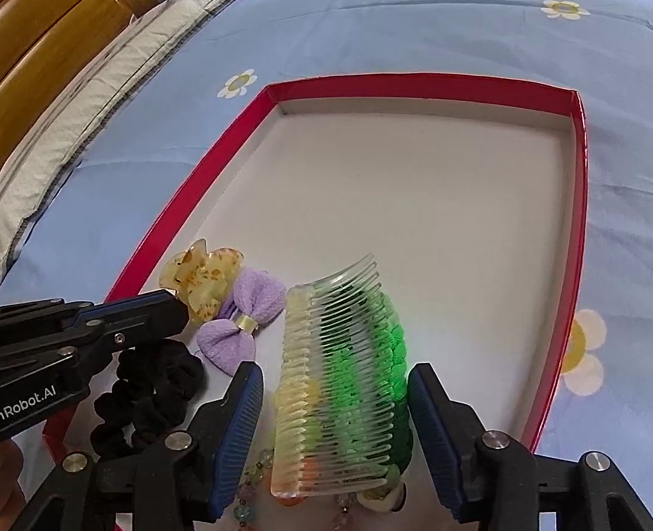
The point at x=507, y=382 is how far from the camera, in millimetres? Leave out the unit.

115

Seen from the camera, which is farther off, the point at x=133, y=394 or the point at x=388, y=85?

point at x=388, y=85

Which is the closer of the two, the point at x=338, y=311 or the point at x=260, y=329?

point at x=338, y=311

Find the distance between the point at x=419, y=325 and the camera. In millimetres, please. Leave out the unit.

140

What is the depth value of the point at x=267, y=483, in millimetres? Leave out the unit.

125

From the point at x=419, y=325, how far is the point at x=267, y=483, in millimetres? Leave out the unit.

88

